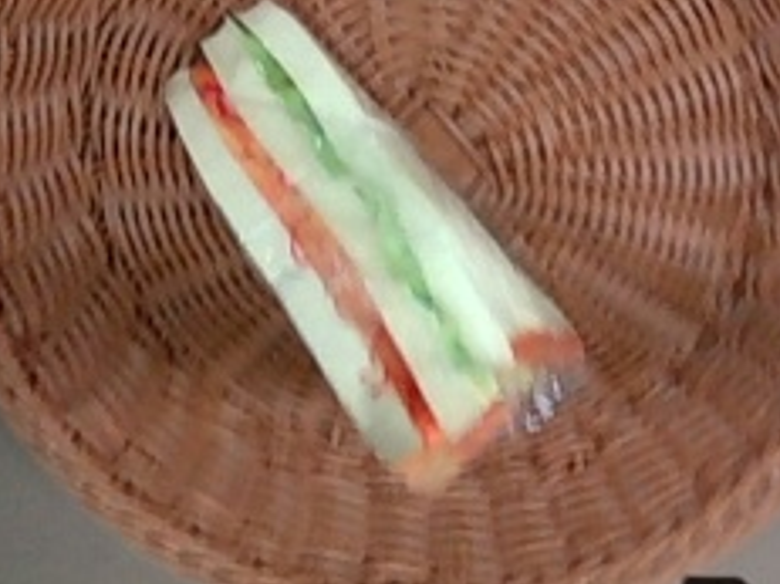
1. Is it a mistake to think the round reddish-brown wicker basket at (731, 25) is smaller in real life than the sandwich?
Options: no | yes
yes
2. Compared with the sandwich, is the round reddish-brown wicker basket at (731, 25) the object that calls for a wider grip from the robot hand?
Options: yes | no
yes
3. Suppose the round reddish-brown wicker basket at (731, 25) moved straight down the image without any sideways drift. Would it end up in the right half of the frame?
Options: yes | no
yes
